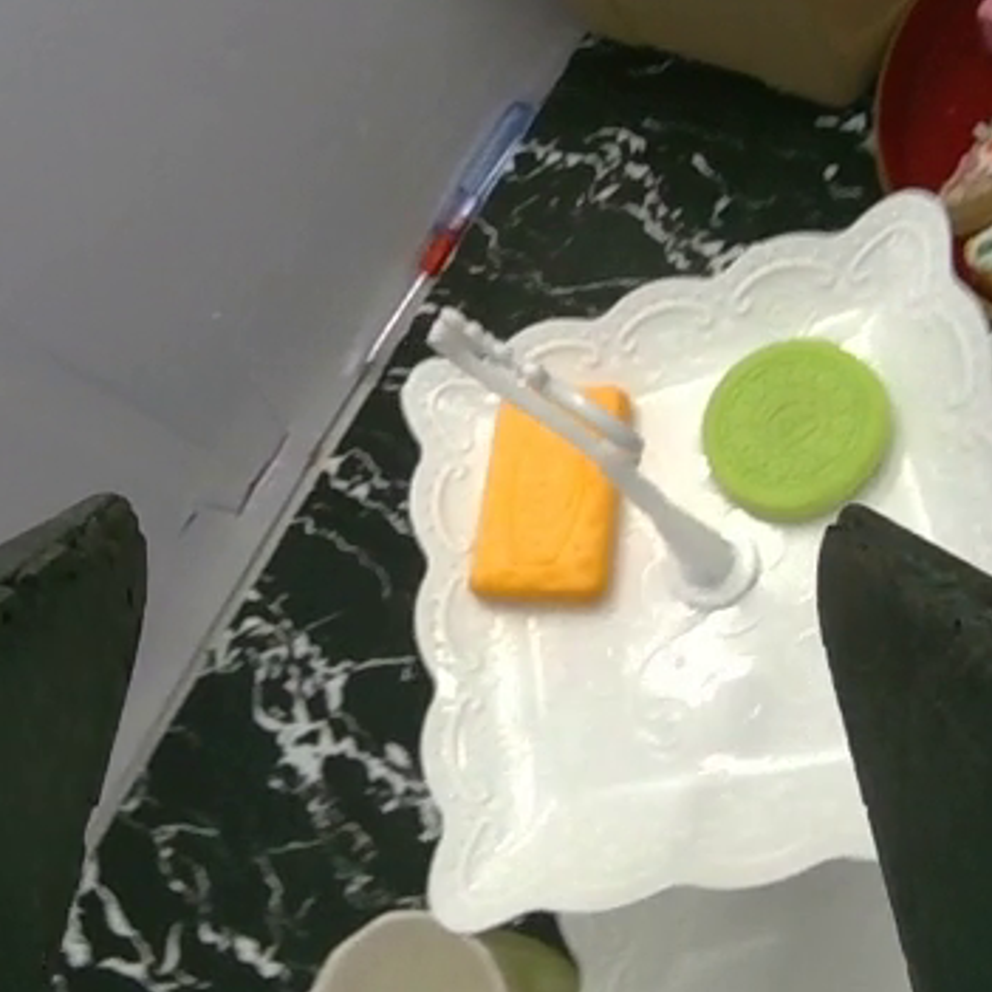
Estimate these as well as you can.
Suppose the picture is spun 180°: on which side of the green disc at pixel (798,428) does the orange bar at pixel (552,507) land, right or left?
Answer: Right.
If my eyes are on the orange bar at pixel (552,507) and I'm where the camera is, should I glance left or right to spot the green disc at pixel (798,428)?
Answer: Right.
